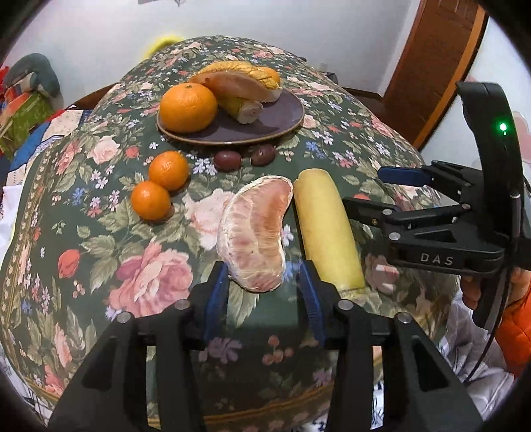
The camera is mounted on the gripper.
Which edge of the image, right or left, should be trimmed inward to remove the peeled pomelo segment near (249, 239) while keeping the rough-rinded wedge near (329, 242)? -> left
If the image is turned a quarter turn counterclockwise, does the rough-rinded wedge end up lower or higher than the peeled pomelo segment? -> higher
